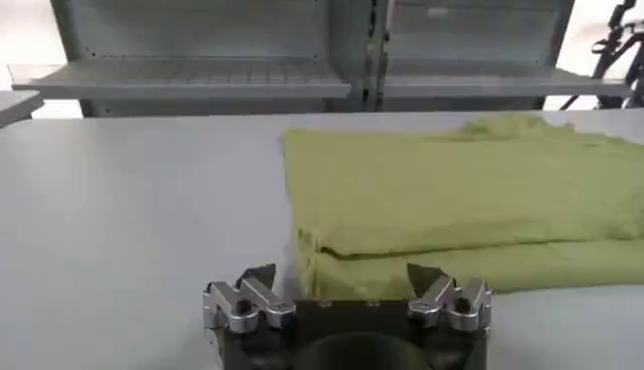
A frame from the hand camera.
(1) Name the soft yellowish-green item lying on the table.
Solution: folded cloth
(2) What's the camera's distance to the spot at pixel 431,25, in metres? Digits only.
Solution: 1.301
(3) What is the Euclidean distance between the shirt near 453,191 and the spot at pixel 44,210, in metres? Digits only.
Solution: 0.386
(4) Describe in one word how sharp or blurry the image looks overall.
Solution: blurry
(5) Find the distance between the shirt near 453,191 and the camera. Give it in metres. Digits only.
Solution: 0.344
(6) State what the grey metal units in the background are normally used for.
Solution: They are shelves used for storing or displaying things.
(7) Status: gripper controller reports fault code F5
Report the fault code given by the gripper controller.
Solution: F5
